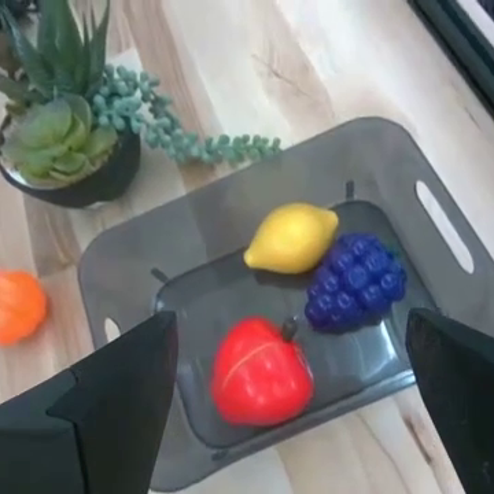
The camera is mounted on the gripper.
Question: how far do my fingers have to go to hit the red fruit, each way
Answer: Left by 0.2 inches / down by 3.6 inches / forward by 3.9 inches

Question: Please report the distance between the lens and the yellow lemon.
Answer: 10.6 inches

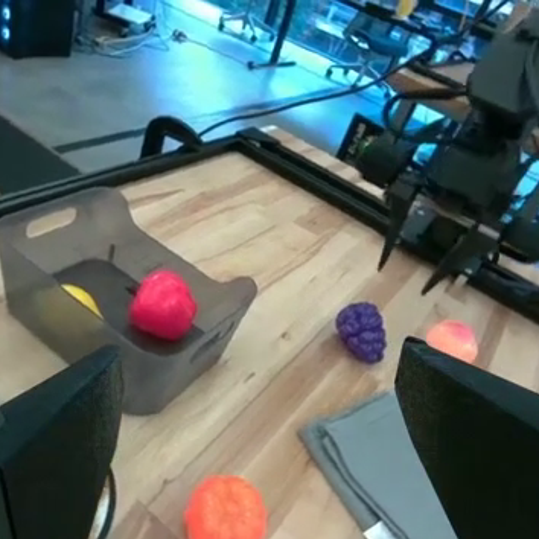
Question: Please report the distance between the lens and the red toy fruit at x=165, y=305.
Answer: 16.8 inches

